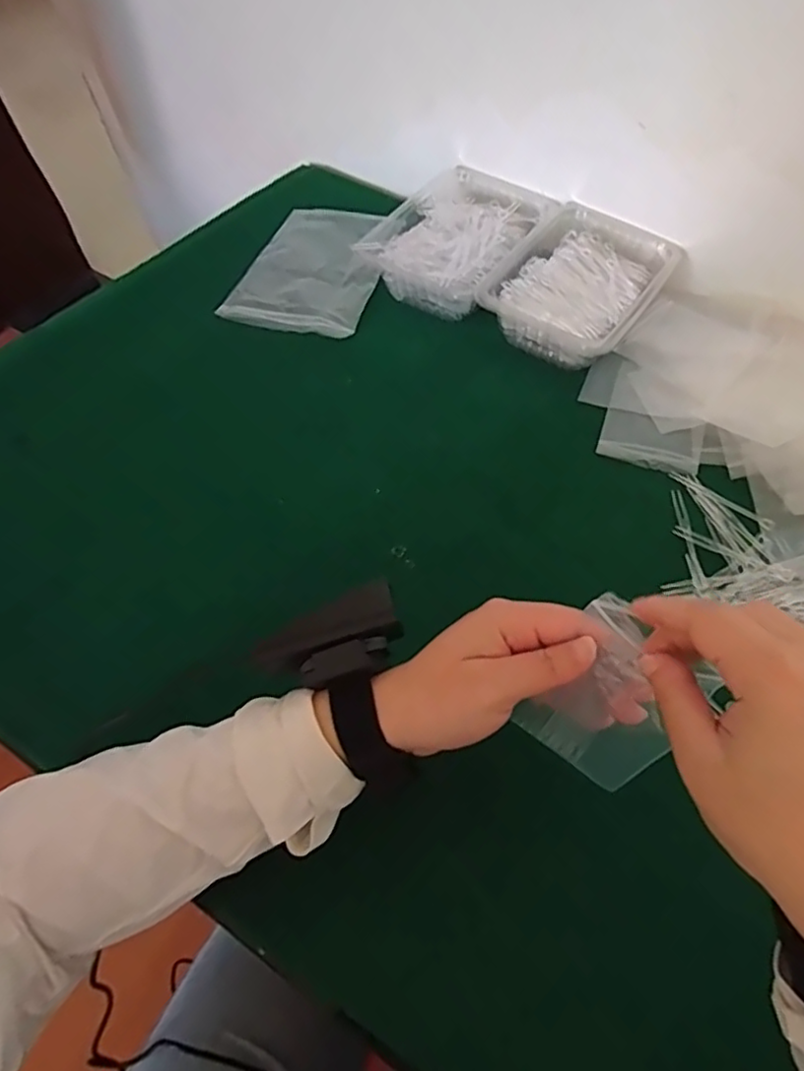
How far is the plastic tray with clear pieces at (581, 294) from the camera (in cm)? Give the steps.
Edge pixels: (626, 222), (523, 350)
Actual size ≈ 15.3 cm
Size in pixels = sqrt((626 - 523)^2 + (350 - 222)^2) = 164 px
Focal length ≈ 630 px
Distance from the camera = focal length * actual size / size in pixels = 630 * 15.3 / 164 = 58.8 cm
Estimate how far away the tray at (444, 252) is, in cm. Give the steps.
Edge pixels: (498, 179), (397, 300)
Actual size ≈ 15.5 cm
Size in pixels = sqrt((498 - 397)^2 + (300 - 179)^2) = 158 px
Distance from the camera = focal length * actual size / size in pixels = 630 * 15.5 / 158 = 61.8 cm
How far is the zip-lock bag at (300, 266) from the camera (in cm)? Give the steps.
Edge pixels: (218, 316), (383, 219)
Actual size ≈ 18.9 cm
Size in pixels = sqrt((383 - 218)^2 + (316 - 219)^2) = 191 px
Distance from the camera = focal length * actual size / size in pixels = 630 * 18.9 / 191 = 62.3 cm
